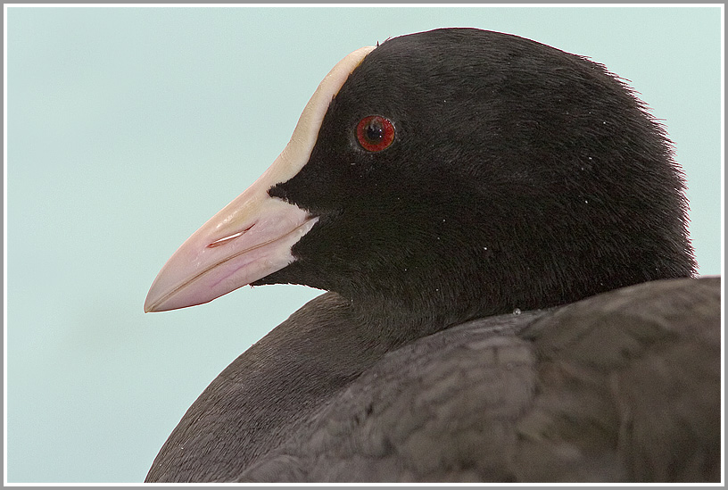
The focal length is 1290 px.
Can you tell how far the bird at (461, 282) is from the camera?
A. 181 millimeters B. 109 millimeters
A
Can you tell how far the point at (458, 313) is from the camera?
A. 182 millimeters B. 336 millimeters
A
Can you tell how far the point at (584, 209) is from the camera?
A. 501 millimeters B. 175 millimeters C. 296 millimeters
B
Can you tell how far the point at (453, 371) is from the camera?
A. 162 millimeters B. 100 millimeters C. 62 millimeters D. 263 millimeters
A
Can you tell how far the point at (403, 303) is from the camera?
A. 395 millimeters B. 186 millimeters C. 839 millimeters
B
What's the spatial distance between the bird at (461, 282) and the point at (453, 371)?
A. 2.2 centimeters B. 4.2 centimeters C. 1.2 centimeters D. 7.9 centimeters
A
